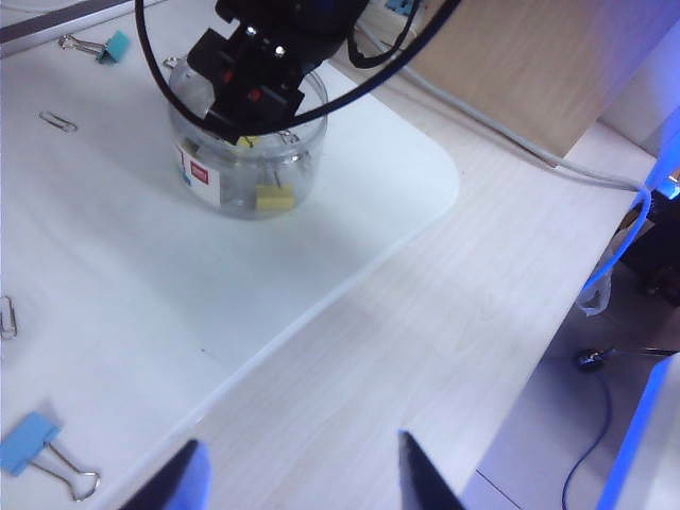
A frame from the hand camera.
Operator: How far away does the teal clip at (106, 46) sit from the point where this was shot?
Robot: It's about 37.0 centimeters away.
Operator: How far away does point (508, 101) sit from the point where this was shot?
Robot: It's about 50.0 centimeters away.
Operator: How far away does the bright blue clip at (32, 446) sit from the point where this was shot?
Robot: It's about 22.9 centimeters away.
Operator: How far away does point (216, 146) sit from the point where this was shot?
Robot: It's about 28.6 centimeters away.
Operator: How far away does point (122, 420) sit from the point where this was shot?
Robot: It's about 24.9 centimeters away.
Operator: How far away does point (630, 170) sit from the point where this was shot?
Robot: It's about 54.1 centimeters away.
